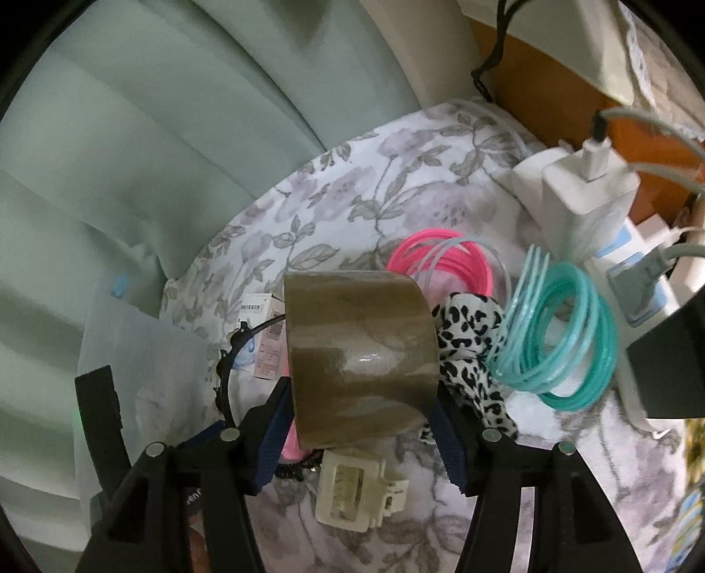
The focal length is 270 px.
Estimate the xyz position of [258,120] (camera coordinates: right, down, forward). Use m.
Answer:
(-0.104, -0.198, 0.217)

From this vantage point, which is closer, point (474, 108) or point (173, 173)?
point (474, 108)

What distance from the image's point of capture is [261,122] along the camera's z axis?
22.2 cm

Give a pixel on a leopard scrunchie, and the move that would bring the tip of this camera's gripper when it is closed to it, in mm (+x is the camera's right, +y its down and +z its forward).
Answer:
(467, 335), offset (39, -27, -35)

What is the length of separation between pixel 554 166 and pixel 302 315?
0.115 m

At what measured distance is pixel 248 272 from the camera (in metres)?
0.302

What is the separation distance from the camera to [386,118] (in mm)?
257

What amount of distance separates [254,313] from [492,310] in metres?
0.192

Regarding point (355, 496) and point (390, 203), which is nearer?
point (355, 496)

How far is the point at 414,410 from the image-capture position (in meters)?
0.092

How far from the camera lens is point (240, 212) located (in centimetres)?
34.5

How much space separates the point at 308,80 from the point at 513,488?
315mm

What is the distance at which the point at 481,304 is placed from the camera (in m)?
0.097

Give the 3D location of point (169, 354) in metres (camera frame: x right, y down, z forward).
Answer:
(-0.212, 0.050, 0.248)

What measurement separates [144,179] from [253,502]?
392mm

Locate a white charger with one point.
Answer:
(582, 194)

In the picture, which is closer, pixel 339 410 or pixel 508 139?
pixel 339 410

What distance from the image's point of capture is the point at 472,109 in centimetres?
20.7

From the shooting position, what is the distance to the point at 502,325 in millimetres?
95
